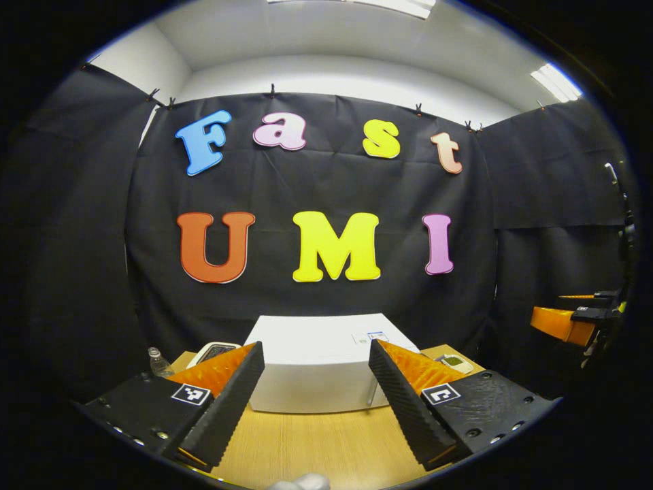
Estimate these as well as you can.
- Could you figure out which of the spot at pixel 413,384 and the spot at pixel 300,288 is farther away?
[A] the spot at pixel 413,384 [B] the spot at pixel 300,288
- [B]
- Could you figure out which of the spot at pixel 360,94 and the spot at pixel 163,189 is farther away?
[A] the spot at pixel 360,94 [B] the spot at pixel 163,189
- [A]
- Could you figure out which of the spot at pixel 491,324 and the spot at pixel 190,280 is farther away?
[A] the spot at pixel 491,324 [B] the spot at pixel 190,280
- [A]
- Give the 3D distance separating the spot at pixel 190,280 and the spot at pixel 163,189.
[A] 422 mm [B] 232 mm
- [A]
